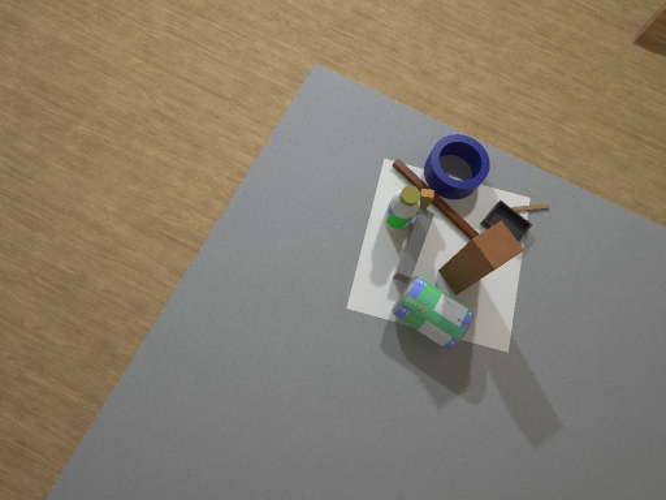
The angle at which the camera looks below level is 72 deg.
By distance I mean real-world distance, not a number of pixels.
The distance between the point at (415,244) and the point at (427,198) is 3 inches.
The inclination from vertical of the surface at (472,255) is 0 deg.
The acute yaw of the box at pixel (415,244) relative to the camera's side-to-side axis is 68 deg.
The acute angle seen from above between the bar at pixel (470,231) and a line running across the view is 46 deg.
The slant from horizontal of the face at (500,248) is 0 deg.
